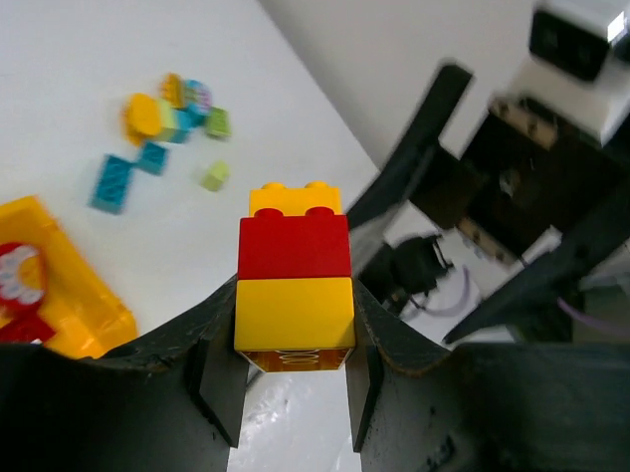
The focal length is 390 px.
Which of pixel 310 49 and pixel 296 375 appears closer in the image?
pixel 296 375

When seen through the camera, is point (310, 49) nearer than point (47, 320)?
No

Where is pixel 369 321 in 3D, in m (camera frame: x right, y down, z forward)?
(0.014, 0.021, 0.097)

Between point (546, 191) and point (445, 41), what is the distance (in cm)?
59.5

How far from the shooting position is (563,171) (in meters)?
0.212

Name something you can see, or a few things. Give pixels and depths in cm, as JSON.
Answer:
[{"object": "table", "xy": [77, 57], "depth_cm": 49.4}]

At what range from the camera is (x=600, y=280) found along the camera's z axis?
0.744m

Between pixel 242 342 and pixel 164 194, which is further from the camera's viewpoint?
pixel 164 194

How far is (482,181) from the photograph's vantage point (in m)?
0.247

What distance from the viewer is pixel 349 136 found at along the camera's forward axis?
0.838m

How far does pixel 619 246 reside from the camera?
188mm

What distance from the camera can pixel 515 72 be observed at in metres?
0.670

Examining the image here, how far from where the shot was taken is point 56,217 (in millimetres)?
404

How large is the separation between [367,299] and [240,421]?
5.6 centimetres

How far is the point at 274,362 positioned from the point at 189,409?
58mm

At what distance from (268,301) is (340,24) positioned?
0.823 meters

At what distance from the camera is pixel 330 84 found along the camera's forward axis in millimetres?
860

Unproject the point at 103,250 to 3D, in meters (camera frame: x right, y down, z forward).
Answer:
(-0.231, 0.016, 0.422)
